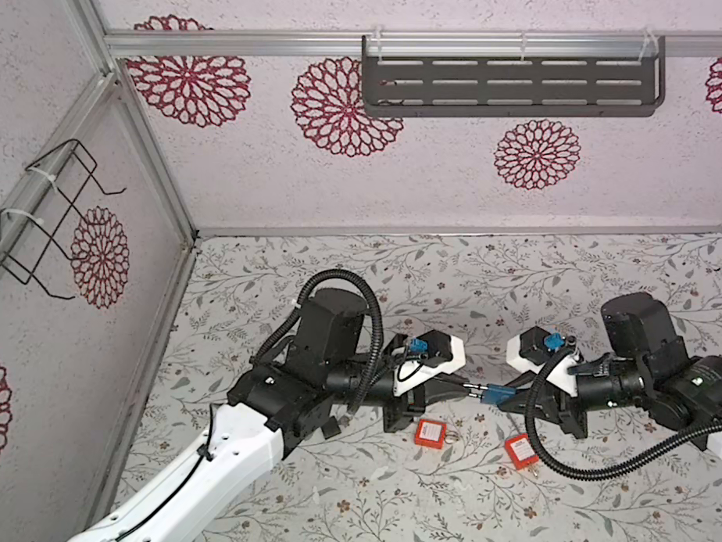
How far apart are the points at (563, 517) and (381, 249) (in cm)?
62.3
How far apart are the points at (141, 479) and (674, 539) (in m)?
0.810
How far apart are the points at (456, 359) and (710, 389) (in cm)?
24.8
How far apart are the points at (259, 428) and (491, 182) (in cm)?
81.1
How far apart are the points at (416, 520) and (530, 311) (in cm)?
43.9
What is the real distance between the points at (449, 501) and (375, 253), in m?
0.531
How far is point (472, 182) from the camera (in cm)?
120.2
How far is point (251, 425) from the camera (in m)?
0.525
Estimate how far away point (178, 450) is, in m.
0.931
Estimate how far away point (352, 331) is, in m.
0.605
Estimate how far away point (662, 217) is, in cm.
127.3
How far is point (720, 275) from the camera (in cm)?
117.0
